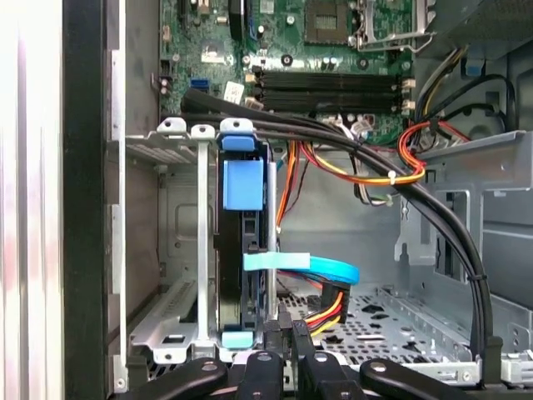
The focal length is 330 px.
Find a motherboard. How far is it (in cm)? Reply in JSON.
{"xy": [280, 56], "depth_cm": 31.5}
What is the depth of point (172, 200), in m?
0.326
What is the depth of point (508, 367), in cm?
17.8
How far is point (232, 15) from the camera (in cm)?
25.2
